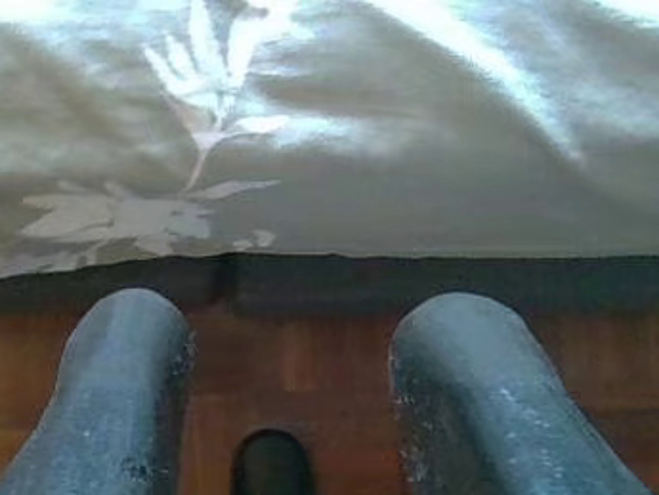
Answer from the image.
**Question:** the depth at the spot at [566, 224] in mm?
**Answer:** 309 mm

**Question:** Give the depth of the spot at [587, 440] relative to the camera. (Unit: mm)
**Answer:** 72 mm

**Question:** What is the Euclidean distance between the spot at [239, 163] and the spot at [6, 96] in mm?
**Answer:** 78 mm

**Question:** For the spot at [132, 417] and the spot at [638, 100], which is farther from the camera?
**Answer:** the spot at [638, 100]

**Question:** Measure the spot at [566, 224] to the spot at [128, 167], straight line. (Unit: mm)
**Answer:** 166 mm

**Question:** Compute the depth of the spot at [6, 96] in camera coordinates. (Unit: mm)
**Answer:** 238 mm

